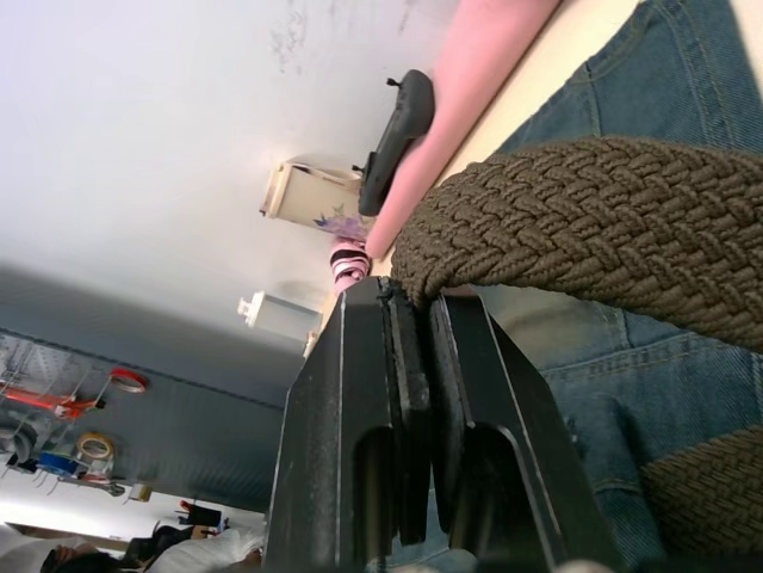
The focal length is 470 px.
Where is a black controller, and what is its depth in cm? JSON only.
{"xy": [401, 130], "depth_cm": 56.3}
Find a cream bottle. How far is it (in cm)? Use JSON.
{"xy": [304, 191], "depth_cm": 75.8}
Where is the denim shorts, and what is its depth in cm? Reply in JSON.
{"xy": [680, 71], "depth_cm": 23.5}
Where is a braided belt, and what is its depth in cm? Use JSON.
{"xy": [595, 227], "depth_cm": 6.8}
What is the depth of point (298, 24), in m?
0.608
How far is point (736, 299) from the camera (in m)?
0.065
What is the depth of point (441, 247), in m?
0.074
